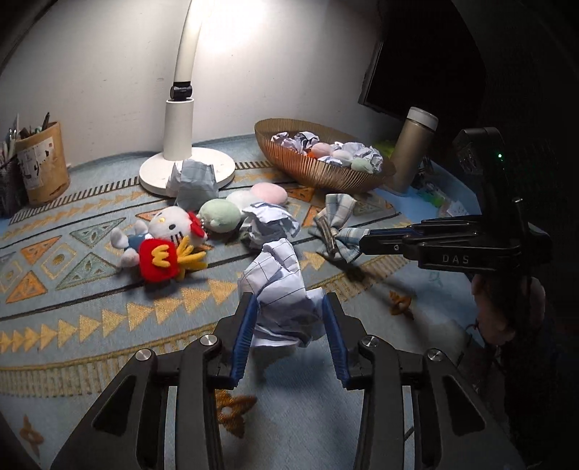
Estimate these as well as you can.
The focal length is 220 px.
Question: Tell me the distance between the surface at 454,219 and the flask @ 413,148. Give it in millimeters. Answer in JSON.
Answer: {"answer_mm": 268}

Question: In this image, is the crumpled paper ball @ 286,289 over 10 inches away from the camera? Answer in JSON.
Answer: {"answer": false}

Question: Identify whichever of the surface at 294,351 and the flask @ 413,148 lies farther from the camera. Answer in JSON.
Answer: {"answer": "flask @ 413,148"}

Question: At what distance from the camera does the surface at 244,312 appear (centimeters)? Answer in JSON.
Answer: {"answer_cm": 9.8}

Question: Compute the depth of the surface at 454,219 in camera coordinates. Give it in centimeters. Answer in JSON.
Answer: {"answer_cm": 19.1}

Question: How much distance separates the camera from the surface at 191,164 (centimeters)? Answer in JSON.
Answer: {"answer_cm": 22.6}

